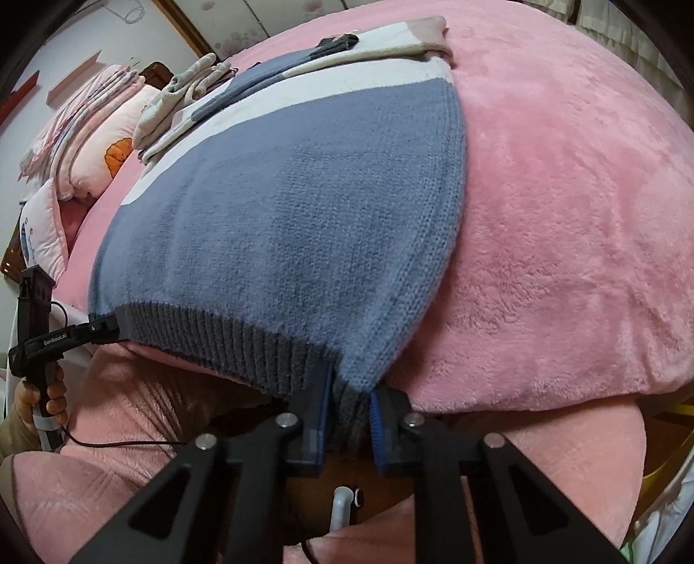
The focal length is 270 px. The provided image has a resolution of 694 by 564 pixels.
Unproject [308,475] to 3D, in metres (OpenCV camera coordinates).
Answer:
(-0.012, 0.052, 0.065)

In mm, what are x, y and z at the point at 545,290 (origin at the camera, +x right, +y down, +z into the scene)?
(73, -3, 79)

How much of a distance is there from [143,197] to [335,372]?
1.019 ft

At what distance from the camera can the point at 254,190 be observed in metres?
0.132

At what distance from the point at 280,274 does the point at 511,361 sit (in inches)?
3.98

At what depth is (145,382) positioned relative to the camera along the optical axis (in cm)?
27.2

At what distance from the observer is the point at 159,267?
15.5cm

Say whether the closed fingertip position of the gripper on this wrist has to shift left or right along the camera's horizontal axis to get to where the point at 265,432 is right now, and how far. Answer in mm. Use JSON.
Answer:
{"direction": "left", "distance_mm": 26}

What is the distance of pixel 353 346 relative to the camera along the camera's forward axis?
10.0 cm

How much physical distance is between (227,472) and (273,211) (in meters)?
0.113

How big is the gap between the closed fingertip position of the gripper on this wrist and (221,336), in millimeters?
72

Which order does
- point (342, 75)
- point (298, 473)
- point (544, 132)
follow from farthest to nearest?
point (342, 75), point (544, 132), point (298, 473)

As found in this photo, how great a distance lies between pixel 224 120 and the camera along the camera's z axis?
0.216 meters

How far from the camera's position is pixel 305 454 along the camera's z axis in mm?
67

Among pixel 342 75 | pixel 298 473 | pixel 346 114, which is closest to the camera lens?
pixel 298 473

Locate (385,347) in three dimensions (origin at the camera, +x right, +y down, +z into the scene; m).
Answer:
(0.013, 0.017, 0.092)

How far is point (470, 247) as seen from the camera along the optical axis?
0.306ft

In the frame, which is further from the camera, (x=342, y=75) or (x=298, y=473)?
(x=342, y=75)

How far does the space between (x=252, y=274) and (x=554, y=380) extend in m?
0.138

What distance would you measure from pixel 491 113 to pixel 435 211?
8.5 cm

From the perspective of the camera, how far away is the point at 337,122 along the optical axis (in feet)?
0.425

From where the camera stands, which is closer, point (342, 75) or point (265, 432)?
point (265, 432)

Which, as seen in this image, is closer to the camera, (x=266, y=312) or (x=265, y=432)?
(x=265, y=432)

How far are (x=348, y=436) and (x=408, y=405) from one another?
0.036 metres

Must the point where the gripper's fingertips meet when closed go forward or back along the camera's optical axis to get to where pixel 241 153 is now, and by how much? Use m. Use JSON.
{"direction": "forward", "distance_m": 0.025}

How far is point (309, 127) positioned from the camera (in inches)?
5.37

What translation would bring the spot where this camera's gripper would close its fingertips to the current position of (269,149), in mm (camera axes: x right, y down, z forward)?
(-50, -129, 12)
